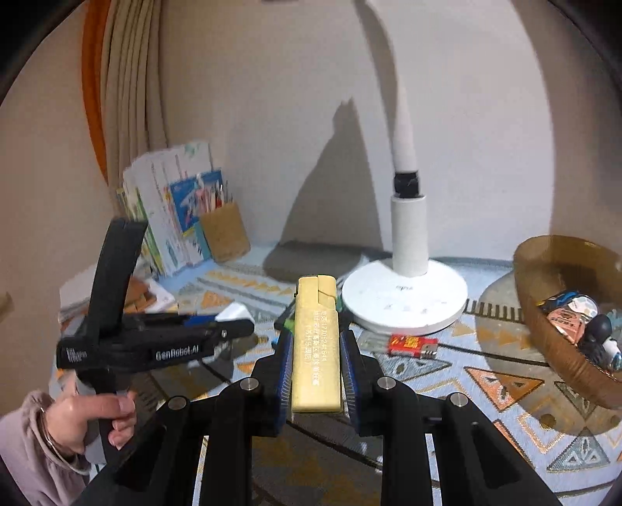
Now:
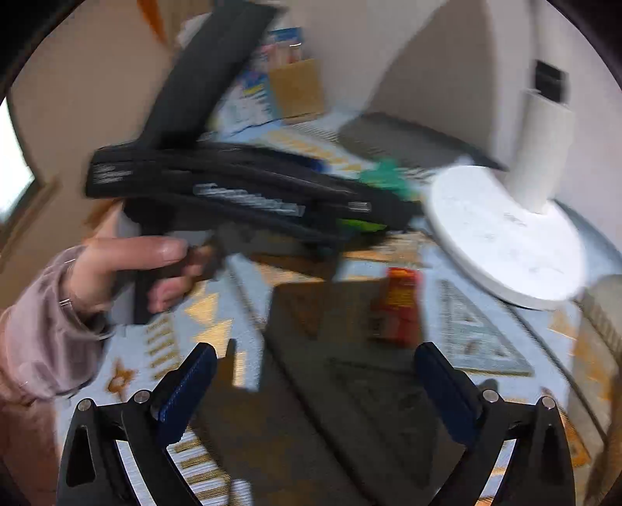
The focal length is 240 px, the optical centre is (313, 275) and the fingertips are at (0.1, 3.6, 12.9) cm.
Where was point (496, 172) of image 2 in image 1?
[385, 260]
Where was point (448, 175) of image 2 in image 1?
[352, 277]
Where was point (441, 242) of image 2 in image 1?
[358, 322]
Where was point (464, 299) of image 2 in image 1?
[384, 347]
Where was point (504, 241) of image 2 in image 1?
[398, 304]
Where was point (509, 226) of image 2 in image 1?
[400, 293]
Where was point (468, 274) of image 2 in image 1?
[383, 332]
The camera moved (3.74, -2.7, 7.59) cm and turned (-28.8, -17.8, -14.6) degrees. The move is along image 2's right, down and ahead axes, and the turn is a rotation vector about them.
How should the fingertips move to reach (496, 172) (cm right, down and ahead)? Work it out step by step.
Same point in image 1: (385, 260)
Lens distortion: too large to triangulate
Depth by eye ≈ 16.6 cm
Right of the camera ≈ 17.7 cm
Down from the camera ≈ -10.0 cm
From the fingertips = (right, down, depth) - fingertips = (17.7, -10.0, 16.6) - (0.1, 3.6, 12.9) = (17.6, -13.6, 3.7) cm
If I closed now, would that point be between the fingertips? no
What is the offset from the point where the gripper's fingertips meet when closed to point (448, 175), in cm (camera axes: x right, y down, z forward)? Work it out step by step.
Same point in image 1: (352, 277)
Lens distortion: too large to triangulate
Depth by eye ≈ 17.2 cm
Right of the camera ≈ 11.7 cm
Down from the camera ≈ -8.7 cm
From the fingertips = (right, down, depth) - fingertips = (11.7, -8.7, 17.2) - (0.1, 3.6, 12.9) = (11.6, -12.3, 4.3) cm
If I closed now, would that point be between the fingertips? no
